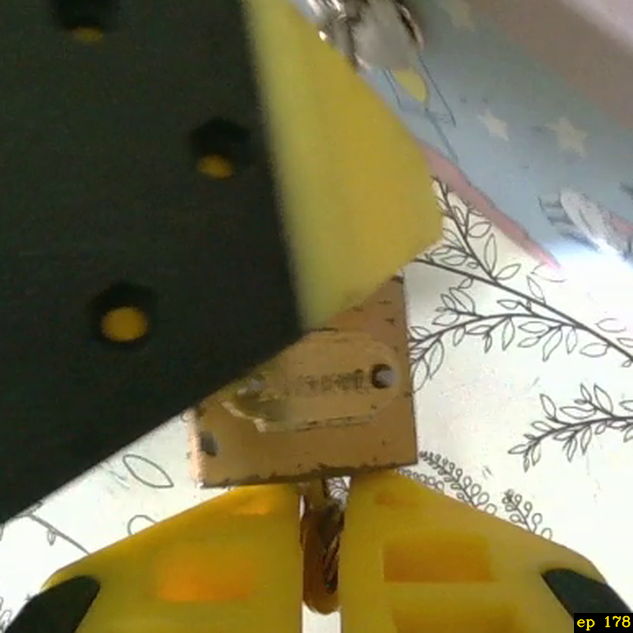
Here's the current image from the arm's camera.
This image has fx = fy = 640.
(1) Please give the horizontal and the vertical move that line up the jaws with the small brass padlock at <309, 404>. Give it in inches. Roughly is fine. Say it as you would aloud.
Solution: Left by zero inches; up by one inch.
